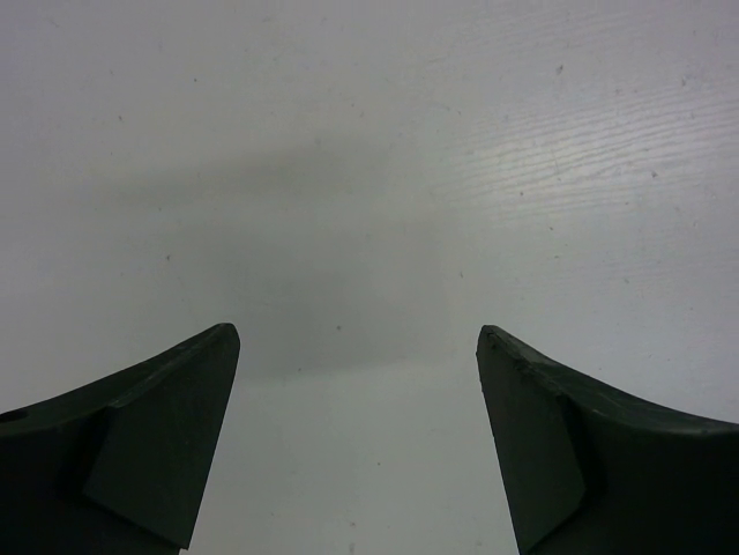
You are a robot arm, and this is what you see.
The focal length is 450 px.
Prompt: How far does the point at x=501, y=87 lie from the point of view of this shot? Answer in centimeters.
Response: ~26.0cm

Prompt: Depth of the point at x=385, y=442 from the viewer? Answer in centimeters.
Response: ~31.5cm

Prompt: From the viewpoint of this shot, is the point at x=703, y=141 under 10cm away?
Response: no

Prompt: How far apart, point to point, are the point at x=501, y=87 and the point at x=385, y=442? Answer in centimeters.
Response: ~24.0cm

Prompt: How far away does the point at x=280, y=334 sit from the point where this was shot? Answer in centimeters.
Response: ~30.8cm

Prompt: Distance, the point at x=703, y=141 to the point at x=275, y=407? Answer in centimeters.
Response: ~31.4cm

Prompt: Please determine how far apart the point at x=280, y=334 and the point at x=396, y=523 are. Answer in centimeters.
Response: ~16.4cm

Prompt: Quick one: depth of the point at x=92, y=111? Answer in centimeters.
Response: ~29.4cm

